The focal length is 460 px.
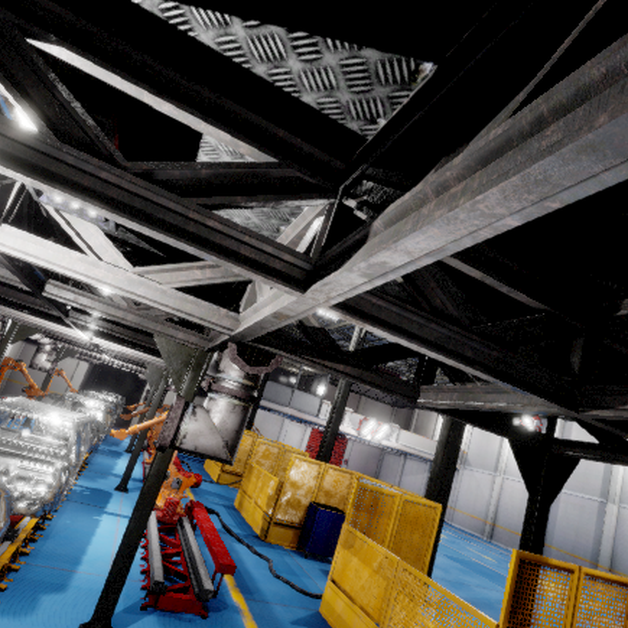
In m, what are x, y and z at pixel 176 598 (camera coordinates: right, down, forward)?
(-1.83, 3.87, 6.30)

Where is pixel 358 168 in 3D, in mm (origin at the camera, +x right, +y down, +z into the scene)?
(248, -768, 2460)

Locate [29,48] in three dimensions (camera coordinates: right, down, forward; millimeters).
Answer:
(-1181, -1113, 2090)

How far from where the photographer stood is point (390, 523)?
28.0 ft

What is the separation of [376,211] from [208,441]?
366 centimetres

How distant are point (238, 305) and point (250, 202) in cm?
248

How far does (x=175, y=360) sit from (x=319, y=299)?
13.4 feet

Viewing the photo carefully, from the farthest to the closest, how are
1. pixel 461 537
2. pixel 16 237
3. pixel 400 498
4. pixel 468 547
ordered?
pixel 461 537 > pixel 468 547 > pixel 400 498 > pixel 16 237

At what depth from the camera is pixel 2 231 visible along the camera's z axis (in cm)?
377

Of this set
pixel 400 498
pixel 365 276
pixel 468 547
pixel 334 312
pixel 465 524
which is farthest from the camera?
pixel 465 524

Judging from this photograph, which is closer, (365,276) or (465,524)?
(365,276)

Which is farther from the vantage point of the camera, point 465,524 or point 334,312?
point 465,524

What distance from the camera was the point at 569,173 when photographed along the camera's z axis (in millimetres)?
936

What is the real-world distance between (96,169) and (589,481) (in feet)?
90.6

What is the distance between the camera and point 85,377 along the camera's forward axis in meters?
30.6

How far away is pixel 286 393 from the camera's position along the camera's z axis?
2902cm

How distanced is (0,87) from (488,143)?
2033mm

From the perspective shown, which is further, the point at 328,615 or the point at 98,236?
the point at 328,615

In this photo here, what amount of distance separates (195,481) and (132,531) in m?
5.38

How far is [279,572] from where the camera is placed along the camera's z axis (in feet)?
30.9

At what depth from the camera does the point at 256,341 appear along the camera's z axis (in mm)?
4322

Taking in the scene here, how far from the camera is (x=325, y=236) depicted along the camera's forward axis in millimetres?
2393

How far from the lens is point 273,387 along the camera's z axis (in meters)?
28.8
